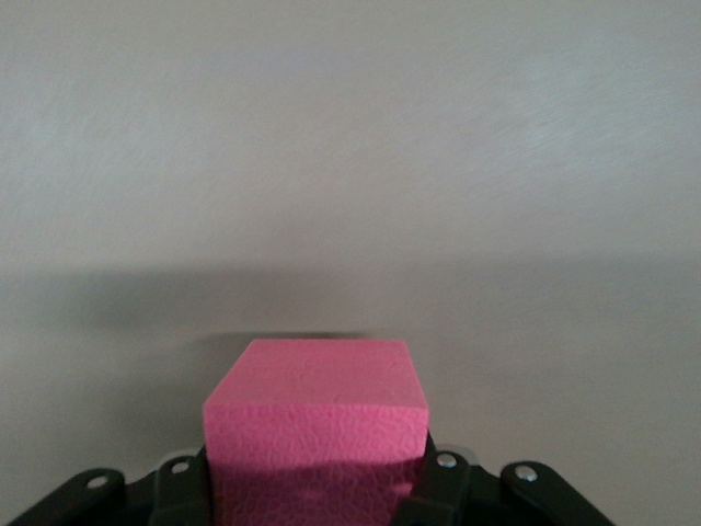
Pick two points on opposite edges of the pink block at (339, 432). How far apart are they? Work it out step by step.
True size ≈ 5.9 cm
Endpoints: (205, 432), (426, 432)
Size in pixels = 426 - 205 = 221 px
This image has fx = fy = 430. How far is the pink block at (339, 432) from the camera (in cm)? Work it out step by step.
Distance = focal length · true size / size in pixels = 430 · 5.9 / 221 = 11.5 cm
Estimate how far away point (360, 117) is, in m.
0.199
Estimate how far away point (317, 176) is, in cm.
20.2
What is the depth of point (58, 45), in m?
0.194
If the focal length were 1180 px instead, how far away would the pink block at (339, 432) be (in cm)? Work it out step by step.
Distance = focal length · true size / size in pixels = 1180 · 5.9 / 221 = 31.5 cm
